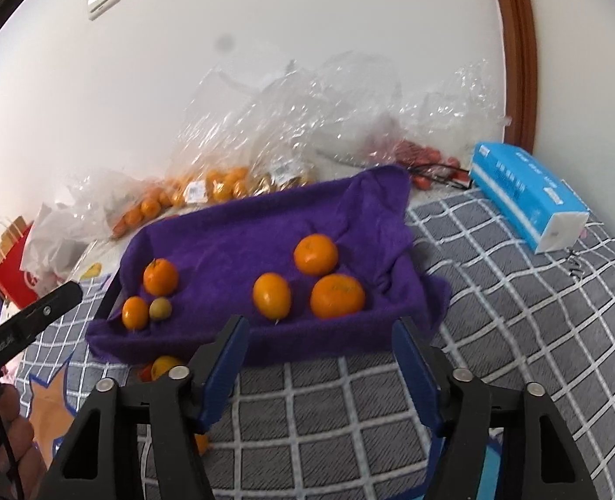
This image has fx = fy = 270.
Which is further into the scene, the blue tissue box at pixel [529, 200] or the green stem at pixel [154, 262]? the green stem
Which is further into the scene, the small yellow-green fruit at pixel [160, 308] or the soft purple towel at pixel [244, 237]? the soft purple towel
Which is further into the scene, the point at [269, 397] or the point at [242, 247]? the point at [242, 247]
Which is further into the scene, the point at [265, 365] or the point at [231, 309]? the point at [231, 309]
Which is further into the scene, the point at [269, 264] or the point at [252, 91]? the point at [252, 91]
what depth is the point at [337, 106] at 307 mm
Roughly how far is the green stem at pixel [154, 262] from the small yellow-green fruit at pixel [160, 308] in the actual scene? 55 mm
